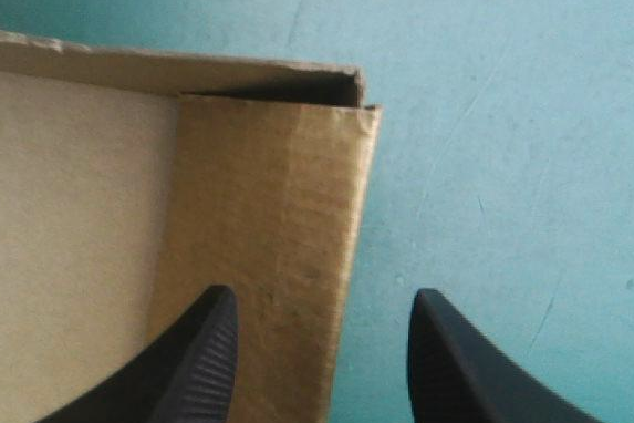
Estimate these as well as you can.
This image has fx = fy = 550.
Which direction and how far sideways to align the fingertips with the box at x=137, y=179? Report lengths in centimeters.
Left: 7.1 centimetres.

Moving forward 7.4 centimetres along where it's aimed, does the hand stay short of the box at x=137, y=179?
Yes.

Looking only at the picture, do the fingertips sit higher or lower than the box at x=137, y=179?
Lower.

